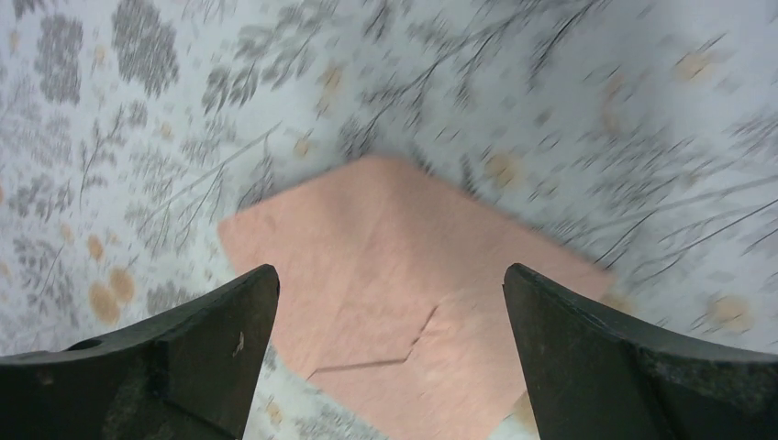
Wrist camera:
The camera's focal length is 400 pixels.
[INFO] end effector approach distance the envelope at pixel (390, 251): 45 millimetres.
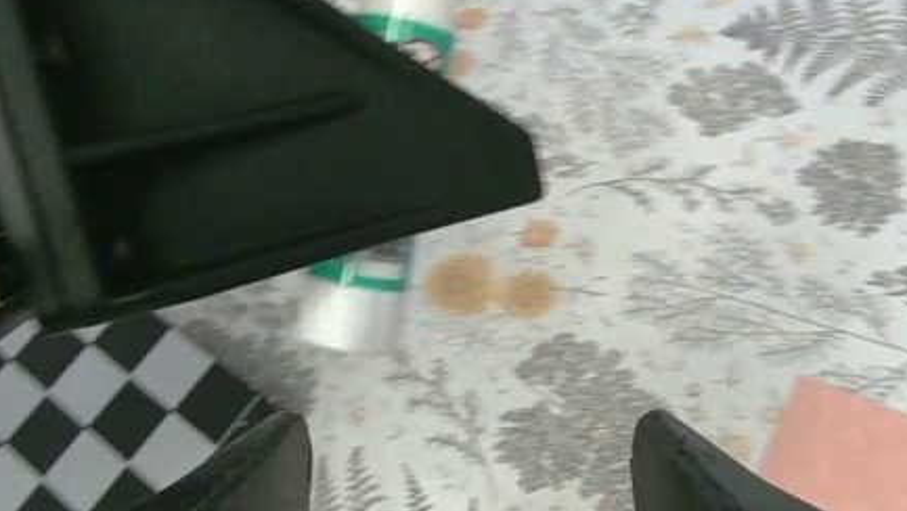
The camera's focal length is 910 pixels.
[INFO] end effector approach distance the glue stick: 23 millimetres.
